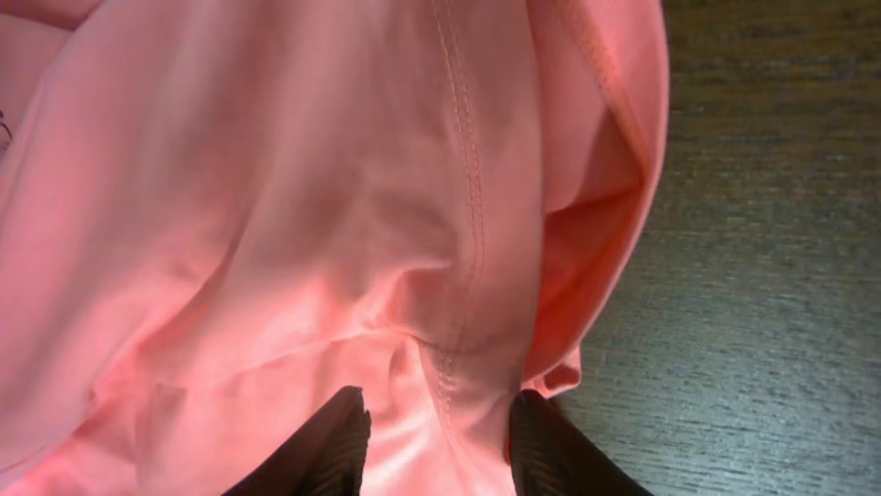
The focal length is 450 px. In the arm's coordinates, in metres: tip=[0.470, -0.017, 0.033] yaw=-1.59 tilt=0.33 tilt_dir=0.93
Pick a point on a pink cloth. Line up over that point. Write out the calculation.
Pink cloth: at (328, 185)
Where the gripper would land: (451, 378)
Gap right in the image ~ -0.036 m
Gap up in the image ~ 0.043 m
Image right, in the arm's axes = (cos(yaw), sin(yaw)) = (cos(-1.59), sin(-1.59)) = (-0.019, -1.000)
Image up, in the arm's axes = (-sin(yaw), cos(yaw)) = (1.000, -0.019)
Move = gap right * image right + gap up * image up = -0.036 * (-0.019, -1.000) + 0.043 * (1.000, -0.019) = (0.044, 0.035) m
Goal = tip + move = (0.470, -0.017) + (0.044, 0.035) = (0.514, 0.018) m
Length of the move = sqrt(0.044**2 + 0.035**2) = 0.056 m
Already lined up (within 0.02 m)? 0.056 >= 0.02, so no
